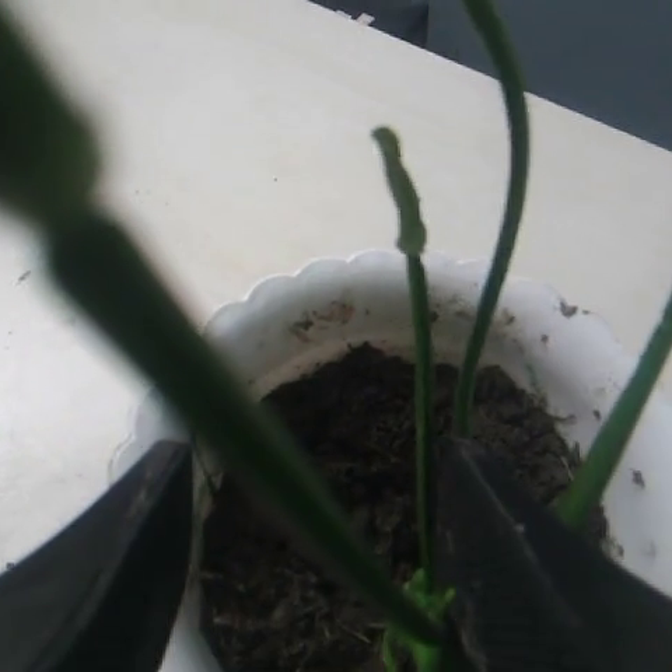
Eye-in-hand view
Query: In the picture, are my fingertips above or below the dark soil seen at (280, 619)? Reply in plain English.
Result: The fingertips appear above the dark soil seen at (280, 619) in the picture.
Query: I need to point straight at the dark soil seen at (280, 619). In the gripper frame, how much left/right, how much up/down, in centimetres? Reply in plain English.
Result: The alignment correction needed for the dark soil seen at (280, 619) in the gripper's frame is 0.8 centimetres left and 4.4 centimetres down.
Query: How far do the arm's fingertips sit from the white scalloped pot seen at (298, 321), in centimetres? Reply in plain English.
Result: The white scalloped pot seen at (298, 321) lies roughly 5.9 centimetres from the fingertips.
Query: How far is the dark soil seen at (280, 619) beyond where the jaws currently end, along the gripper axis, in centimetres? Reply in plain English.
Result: To be level with the dark soil seen at (280, 619), the gripper must still advance 1.6 centimetres.
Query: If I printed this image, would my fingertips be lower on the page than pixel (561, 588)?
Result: No.
